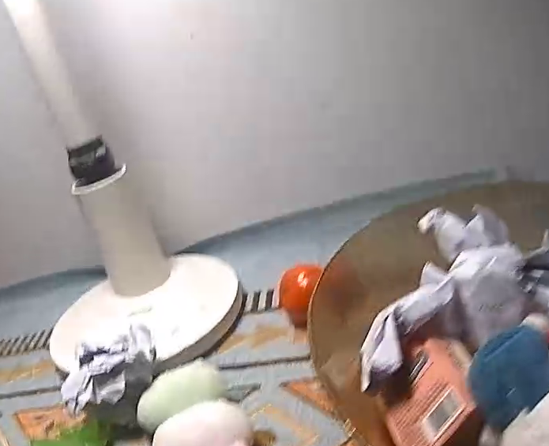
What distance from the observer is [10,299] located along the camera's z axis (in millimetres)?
478

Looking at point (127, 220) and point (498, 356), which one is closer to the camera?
point (498, 356)

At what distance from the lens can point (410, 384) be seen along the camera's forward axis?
198mm

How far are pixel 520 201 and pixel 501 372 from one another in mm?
165

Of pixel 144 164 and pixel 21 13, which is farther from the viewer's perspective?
pixel 144 164

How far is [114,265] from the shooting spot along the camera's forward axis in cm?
37.9

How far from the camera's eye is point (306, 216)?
440 millimetres

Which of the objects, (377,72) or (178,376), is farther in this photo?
(377,72)

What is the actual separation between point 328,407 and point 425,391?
82 mm

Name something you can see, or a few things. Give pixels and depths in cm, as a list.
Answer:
- crumpled paper ball (107, 370): 24.6 cm
- woven basket (371, 267): 26.7 cm
- orange toy fruit (298, 285): 31.9 cm

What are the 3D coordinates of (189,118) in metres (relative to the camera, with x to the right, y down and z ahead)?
(-0.069, -0.093, 0.411)

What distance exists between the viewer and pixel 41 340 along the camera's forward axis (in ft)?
1.282

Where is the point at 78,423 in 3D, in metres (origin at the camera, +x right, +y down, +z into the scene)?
(-0.128, 0.127, 0.278)

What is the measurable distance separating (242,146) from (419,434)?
29.6cm

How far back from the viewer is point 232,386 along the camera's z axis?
11.27 inches

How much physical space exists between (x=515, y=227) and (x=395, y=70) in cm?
17.4

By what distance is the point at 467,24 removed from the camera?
365 millimetres

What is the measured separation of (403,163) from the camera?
0.417m
